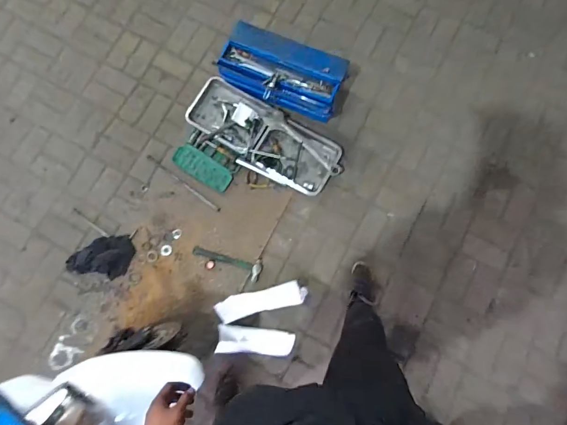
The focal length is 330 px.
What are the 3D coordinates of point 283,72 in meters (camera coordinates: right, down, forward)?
(-0.003, -0.603, 1.421)

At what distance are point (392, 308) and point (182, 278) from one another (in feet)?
3.13

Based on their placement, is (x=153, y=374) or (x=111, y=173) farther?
(x=111, y=173)

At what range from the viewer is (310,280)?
1.50 m

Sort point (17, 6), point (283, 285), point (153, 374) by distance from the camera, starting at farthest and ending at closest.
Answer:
1. point (17, 6)
2. point (283, 285)
3. point (153, 374)

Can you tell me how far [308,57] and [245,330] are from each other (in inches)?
46.27

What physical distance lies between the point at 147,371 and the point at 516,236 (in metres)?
1.58

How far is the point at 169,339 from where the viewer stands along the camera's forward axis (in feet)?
3.71

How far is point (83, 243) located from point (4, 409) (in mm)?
949

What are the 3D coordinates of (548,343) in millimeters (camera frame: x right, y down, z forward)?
(1122, 557, 1453)

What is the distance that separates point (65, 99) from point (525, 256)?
7.542 ft

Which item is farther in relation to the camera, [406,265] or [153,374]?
[406,265]

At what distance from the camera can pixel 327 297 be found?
149.8cm

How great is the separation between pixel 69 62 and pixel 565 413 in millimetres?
2793

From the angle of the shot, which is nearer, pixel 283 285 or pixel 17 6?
pixel 283 285

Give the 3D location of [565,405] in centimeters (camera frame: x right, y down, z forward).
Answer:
(116.2, 80.0, 141.7)

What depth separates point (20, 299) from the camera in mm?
1447

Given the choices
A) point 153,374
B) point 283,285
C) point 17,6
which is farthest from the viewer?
point 17,6

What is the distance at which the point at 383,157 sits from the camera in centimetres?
149.8

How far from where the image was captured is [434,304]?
150.4 cm

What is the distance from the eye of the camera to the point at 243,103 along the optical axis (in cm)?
152.2

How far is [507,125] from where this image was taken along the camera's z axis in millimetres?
1536

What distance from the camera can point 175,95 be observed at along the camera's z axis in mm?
1626
